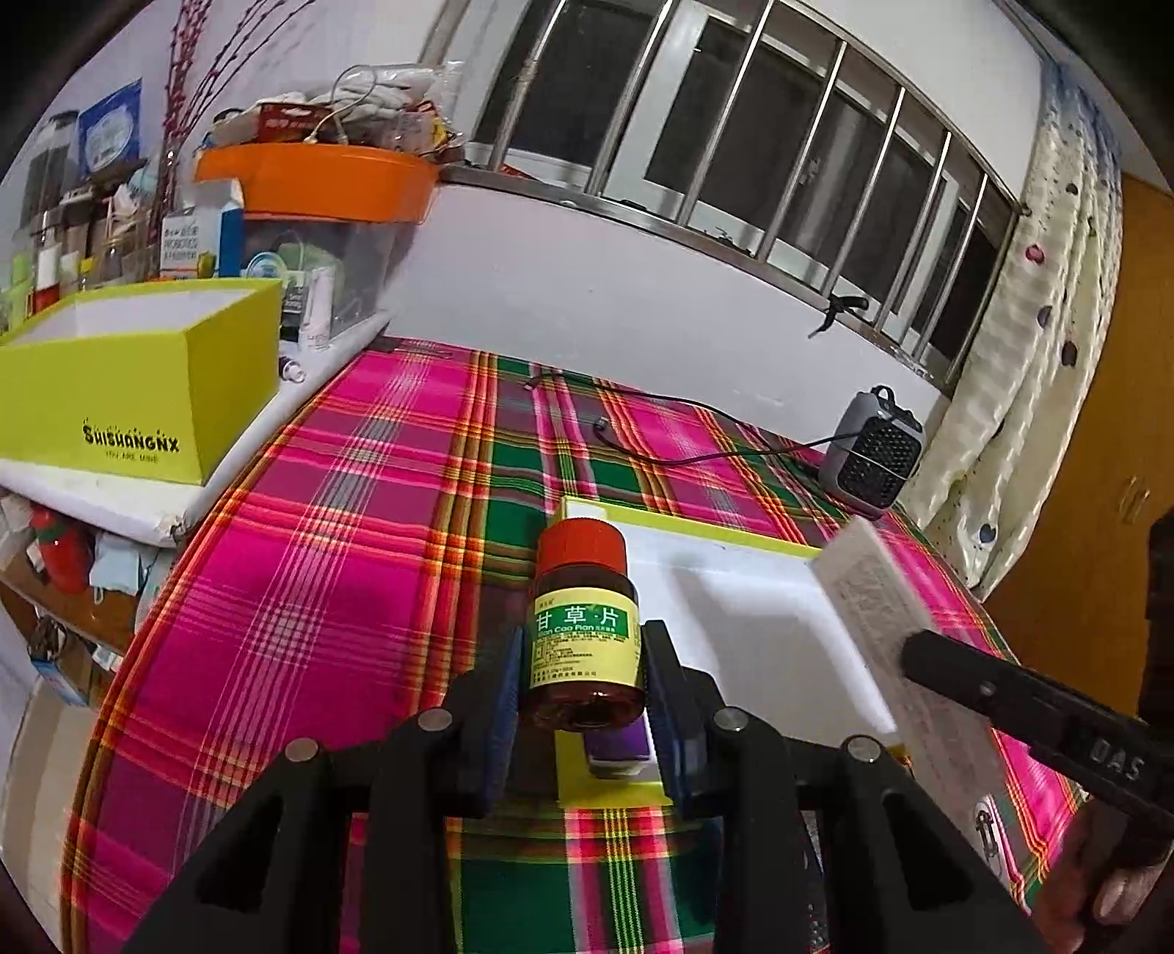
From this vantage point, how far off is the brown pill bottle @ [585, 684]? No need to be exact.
10cm.

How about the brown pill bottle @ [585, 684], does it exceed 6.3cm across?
No.

